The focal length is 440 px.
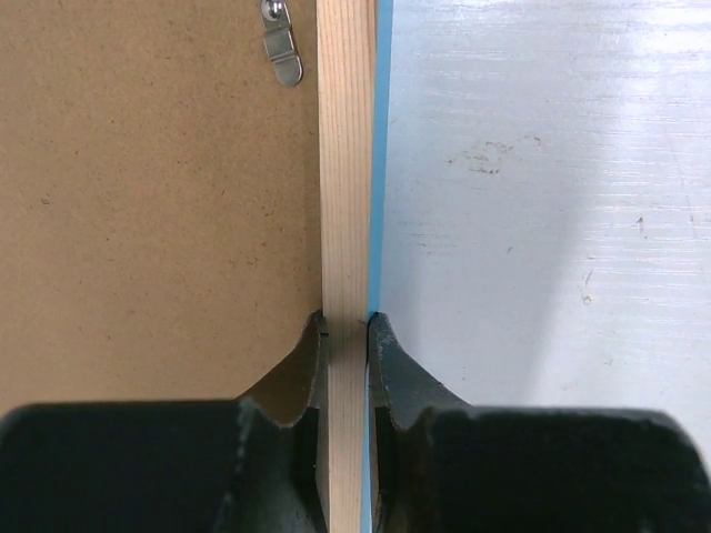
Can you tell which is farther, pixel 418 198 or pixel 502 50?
pixel 418 198

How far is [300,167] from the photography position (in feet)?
0.453

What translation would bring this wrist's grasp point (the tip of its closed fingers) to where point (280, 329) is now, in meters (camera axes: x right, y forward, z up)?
(-0.028, 0.017, -0.004)

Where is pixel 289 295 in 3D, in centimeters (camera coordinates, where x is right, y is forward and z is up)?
(-2.5, 15.9, -0.8)

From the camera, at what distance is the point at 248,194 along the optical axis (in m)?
0.145

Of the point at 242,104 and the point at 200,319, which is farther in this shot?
the point at 200,319

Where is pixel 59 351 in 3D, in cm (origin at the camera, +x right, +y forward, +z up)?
(-13.3, 19.1, -3.4)

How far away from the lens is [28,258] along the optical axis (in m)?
0.173

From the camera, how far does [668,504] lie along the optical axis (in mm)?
29

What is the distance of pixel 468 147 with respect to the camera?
12.4 cm

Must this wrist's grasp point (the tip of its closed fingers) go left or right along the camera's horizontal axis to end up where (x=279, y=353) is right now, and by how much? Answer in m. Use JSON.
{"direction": "left", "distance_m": 0.030}

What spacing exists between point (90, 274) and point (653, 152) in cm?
19.6

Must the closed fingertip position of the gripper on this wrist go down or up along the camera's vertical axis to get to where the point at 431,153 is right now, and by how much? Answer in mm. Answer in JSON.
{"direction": "up", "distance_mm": 52}

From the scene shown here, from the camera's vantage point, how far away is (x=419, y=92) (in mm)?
121

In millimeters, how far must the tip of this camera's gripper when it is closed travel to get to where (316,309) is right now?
18

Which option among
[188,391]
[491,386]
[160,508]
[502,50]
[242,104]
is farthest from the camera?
[188,391]

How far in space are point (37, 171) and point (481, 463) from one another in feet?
0.601

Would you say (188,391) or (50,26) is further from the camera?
(188,391)

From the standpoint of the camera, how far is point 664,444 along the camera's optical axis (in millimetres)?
32

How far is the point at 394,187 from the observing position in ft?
0.440

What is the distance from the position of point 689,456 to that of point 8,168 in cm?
20.3

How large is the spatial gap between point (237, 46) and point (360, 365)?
0.346ft

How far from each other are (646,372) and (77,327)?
0.219 meters

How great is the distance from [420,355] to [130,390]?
132 millimetres

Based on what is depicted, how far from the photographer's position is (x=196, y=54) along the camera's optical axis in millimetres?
129

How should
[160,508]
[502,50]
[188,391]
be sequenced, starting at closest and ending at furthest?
[160,508] < [502,50] < [188,391]

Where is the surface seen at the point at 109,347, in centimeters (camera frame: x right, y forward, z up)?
(-10.7, 18.5, -3.1)
